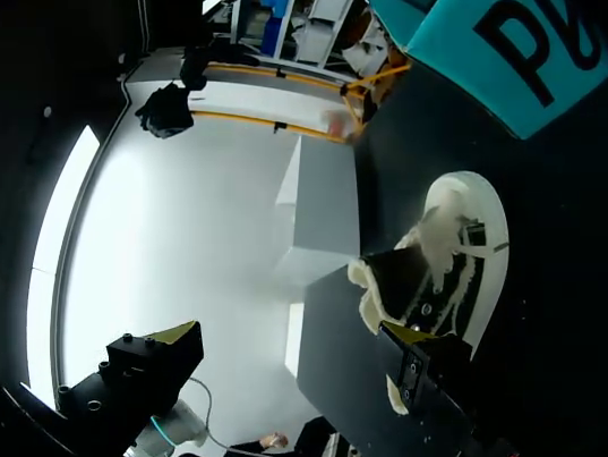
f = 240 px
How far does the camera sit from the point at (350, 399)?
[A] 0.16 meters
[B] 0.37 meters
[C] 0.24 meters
[B] 0.37 meters
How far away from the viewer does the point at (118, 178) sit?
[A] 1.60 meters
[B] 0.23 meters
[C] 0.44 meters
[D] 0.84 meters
[A] 1.60 meters
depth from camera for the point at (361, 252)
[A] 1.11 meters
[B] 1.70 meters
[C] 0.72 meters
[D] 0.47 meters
[D] 0.47 meters
